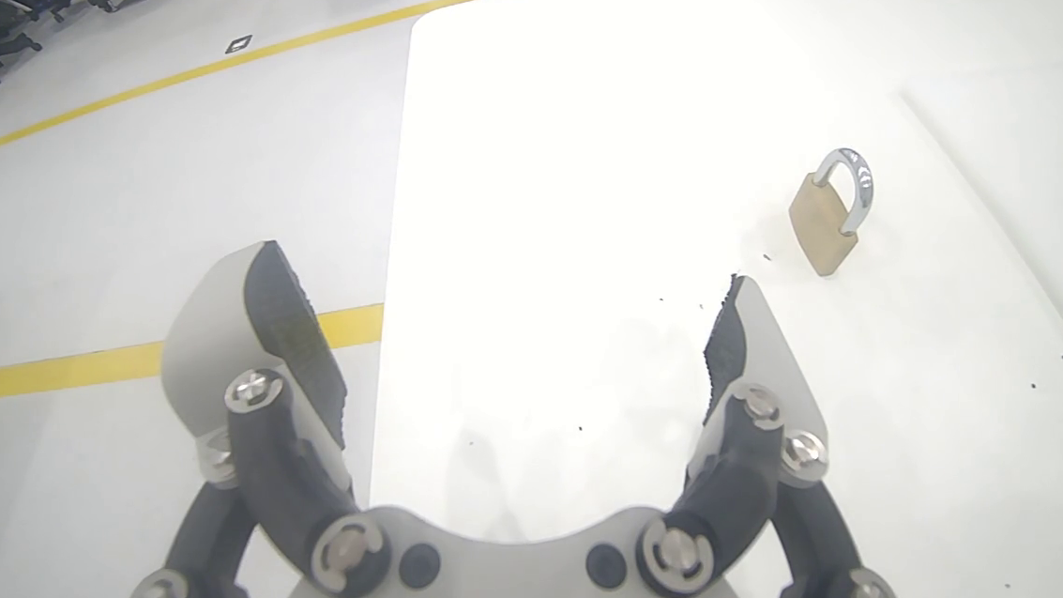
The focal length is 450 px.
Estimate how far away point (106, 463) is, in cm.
97.6
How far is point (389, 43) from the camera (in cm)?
178.5
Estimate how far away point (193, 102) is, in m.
1.832
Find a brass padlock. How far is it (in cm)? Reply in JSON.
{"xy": [825, 225], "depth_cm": 21.6}
